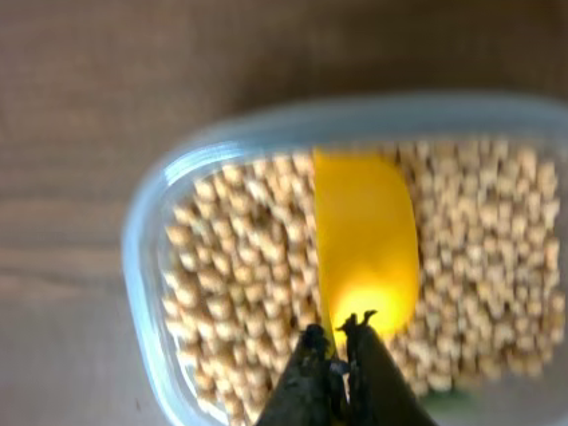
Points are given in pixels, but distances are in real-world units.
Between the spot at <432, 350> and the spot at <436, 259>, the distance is 34 millimetres.
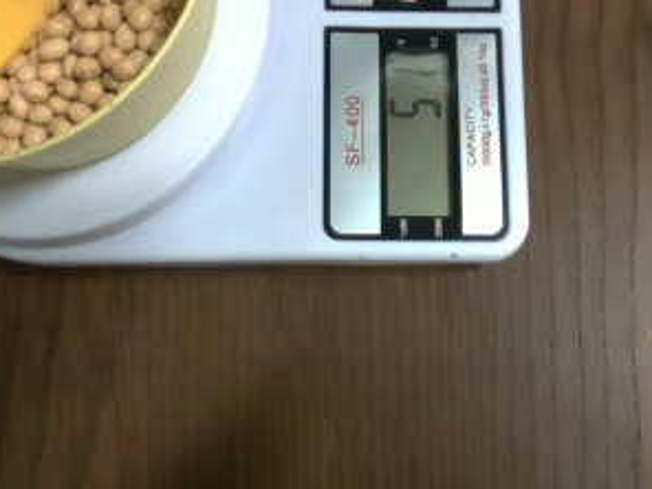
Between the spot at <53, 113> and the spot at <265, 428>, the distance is 110 millimetres.
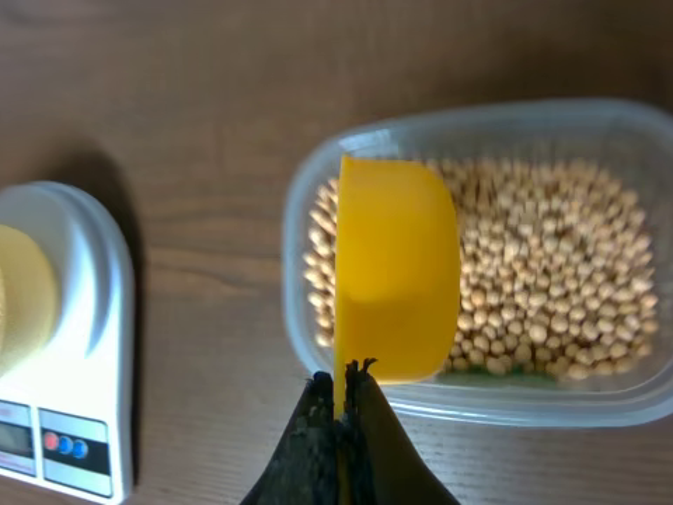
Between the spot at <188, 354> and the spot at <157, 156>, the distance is 139 millimetres.
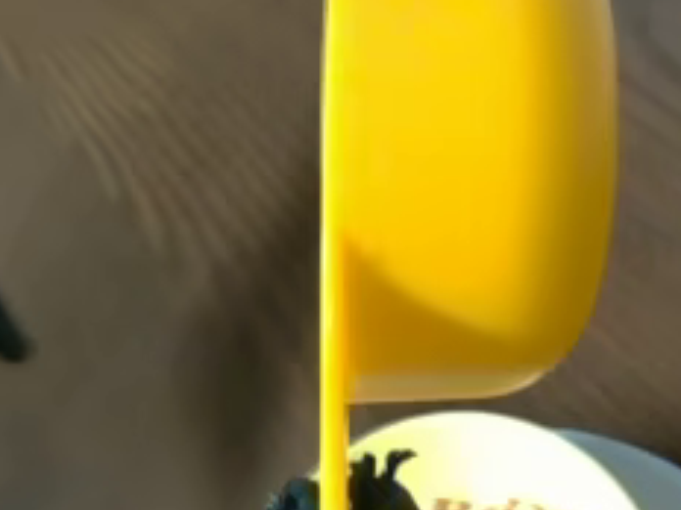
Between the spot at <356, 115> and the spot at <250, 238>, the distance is 381 millimetres.
